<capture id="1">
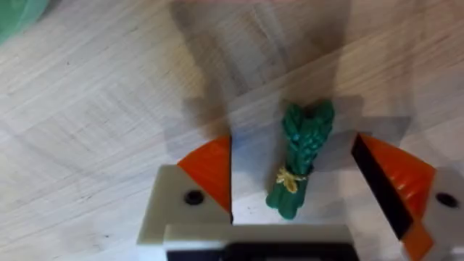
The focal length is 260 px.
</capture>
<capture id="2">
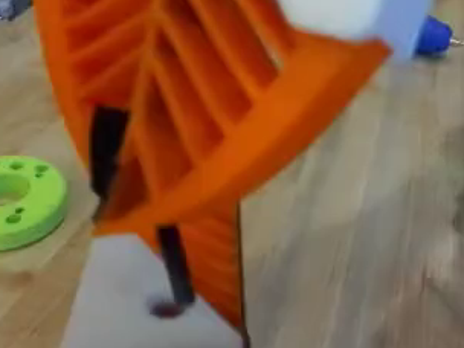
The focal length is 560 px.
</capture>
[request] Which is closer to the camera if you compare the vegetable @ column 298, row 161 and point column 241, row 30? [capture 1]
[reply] Pretty sure it's point column 241, row 30.
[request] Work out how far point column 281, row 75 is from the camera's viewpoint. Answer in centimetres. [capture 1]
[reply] 16.9 centimeters from the camera.
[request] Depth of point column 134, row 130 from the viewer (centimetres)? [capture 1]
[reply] It's about 18.7 centimeters away.
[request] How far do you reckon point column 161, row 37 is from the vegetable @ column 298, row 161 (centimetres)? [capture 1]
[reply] About 11.8 centimeters apart.
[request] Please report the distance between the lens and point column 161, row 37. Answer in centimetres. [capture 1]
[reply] 15.3 centimeters or so.
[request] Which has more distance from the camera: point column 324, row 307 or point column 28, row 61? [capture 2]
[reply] point column 28, row 61
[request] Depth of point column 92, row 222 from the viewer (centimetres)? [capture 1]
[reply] Roughly 24.1 centimeters from the viewpoint.
